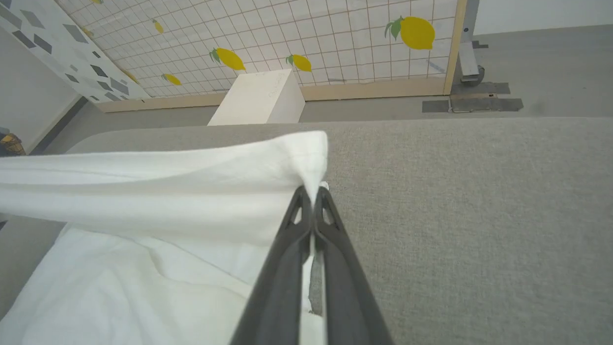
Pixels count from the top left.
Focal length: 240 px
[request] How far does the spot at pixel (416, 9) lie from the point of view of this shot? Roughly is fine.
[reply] 0.56 m.
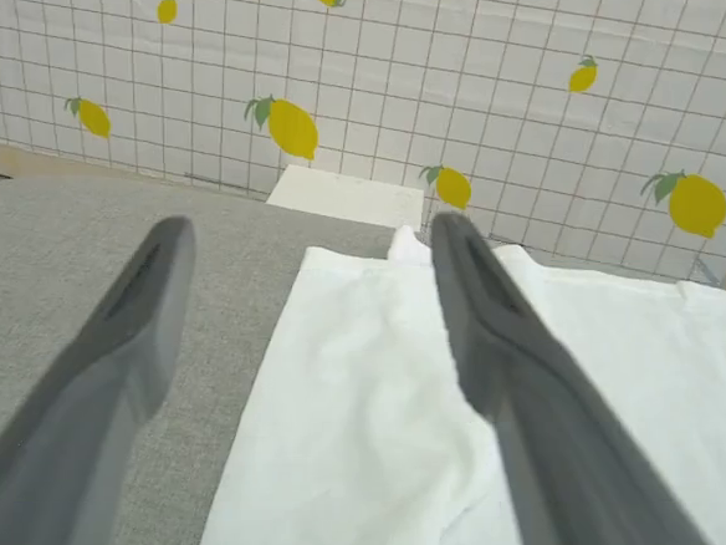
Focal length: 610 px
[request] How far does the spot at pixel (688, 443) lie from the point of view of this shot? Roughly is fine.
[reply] 0.30 m.
